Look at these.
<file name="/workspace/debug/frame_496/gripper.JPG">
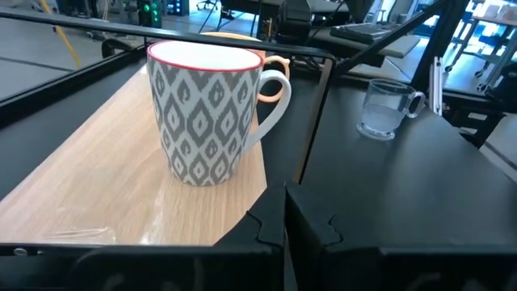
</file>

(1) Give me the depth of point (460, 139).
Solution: 48.8 centimeters
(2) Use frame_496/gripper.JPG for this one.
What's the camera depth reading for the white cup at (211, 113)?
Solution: 18.4 centimeters
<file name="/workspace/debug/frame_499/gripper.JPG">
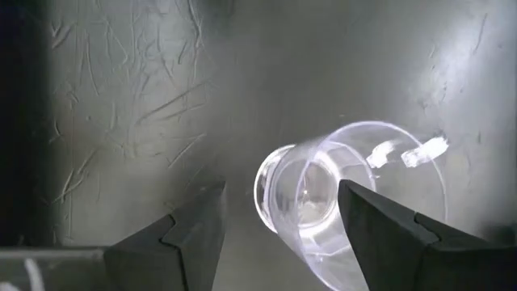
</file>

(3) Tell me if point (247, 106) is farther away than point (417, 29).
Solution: nope
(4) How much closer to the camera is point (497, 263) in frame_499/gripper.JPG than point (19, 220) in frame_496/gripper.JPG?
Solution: 13.8 centimeters
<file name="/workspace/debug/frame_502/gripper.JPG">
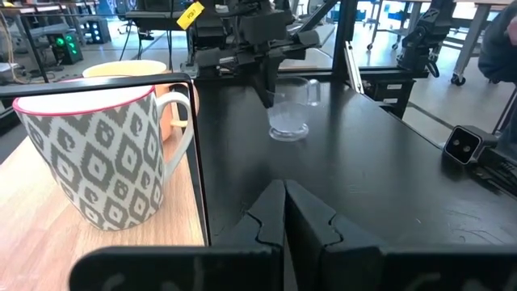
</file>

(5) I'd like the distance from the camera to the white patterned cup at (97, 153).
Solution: 16.7 centimeters
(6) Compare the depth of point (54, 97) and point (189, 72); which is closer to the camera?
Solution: point (54, 97)
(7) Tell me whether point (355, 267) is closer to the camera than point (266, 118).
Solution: yep
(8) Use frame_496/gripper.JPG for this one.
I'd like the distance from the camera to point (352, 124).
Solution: 48.1 centimeters
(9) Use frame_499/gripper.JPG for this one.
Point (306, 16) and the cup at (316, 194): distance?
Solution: 12.6 centimeters
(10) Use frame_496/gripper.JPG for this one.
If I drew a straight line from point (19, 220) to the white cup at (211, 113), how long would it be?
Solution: 15.4 centimeters
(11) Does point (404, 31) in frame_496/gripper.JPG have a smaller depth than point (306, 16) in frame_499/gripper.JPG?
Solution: nope
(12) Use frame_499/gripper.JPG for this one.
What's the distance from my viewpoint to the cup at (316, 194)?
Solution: 17.0 centimeters
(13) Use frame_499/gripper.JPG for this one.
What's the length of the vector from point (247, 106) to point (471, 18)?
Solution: 22.0 centimeters
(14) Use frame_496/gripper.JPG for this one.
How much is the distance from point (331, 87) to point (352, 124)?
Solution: 19.5 centimeters
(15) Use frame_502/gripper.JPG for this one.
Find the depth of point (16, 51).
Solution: 346.4 centimeters
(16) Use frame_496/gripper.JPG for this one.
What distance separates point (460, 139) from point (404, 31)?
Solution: 31.9 centimeters
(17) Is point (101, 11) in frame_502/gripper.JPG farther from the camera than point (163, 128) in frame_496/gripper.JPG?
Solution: yep
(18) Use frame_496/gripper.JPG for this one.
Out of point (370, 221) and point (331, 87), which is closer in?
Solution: point (370, 221)
